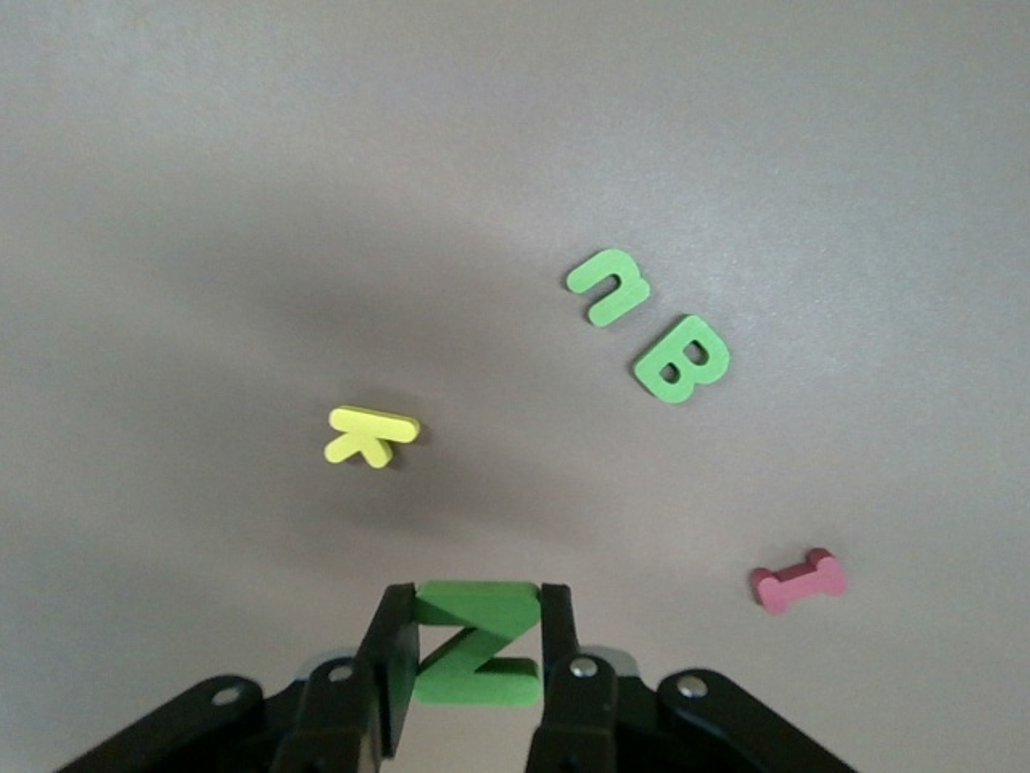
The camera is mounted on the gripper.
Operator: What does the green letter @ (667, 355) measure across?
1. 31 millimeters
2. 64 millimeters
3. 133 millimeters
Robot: 1
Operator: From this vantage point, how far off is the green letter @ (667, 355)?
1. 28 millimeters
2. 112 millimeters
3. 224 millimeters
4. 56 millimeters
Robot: 3
